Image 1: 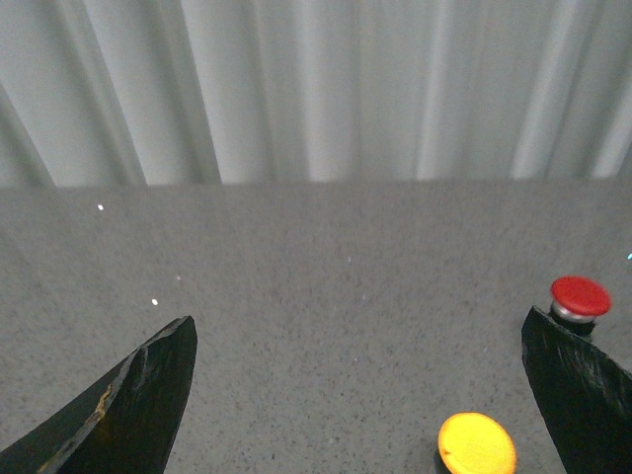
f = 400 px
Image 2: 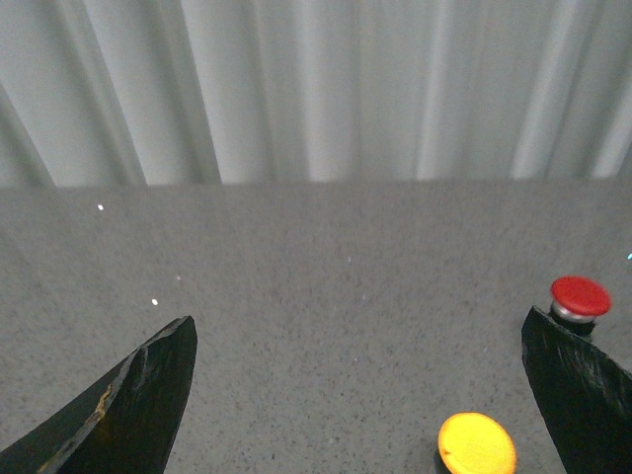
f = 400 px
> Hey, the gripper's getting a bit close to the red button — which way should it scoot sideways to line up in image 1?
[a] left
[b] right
b
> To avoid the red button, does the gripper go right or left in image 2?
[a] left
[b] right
a
